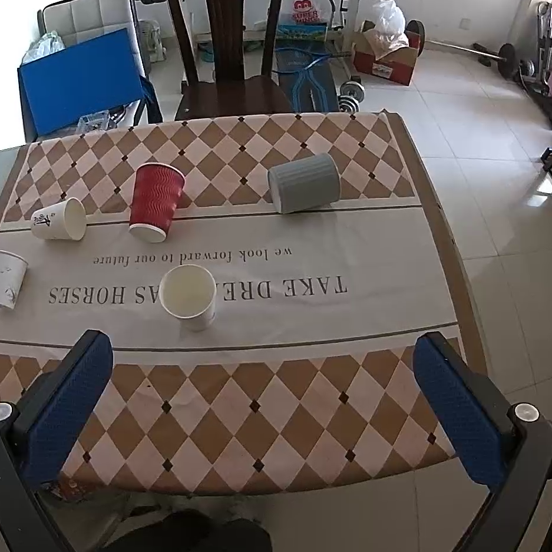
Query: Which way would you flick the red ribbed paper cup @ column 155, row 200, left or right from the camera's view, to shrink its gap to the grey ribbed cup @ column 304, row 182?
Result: right
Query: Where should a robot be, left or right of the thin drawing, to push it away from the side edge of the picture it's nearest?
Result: left
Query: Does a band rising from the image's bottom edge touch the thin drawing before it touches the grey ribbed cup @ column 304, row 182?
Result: yes
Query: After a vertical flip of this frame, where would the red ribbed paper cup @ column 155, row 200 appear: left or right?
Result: left
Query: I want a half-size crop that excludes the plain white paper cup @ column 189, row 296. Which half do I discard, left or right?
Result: left
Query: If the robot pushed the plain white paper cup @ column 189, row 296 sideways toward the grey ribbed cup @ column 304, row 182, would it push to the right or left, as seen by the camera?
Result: right
